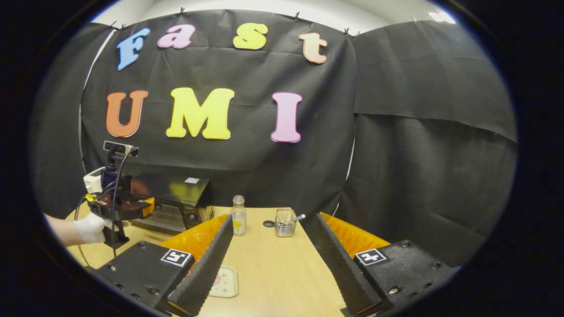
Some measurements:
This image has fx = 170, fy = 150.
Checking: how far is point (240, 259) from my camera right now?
It's 16.3 in away.

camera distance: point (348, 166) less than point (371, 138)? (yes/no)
no

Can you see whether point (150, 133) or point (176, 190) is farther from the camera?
Point (150, 133) is the more distant one.

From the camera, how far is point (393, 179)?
That's 23.3 in.

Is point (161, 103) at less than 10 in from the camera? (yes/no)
no

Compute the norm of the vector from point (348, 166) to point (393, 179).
They're about 14.2 in apart.

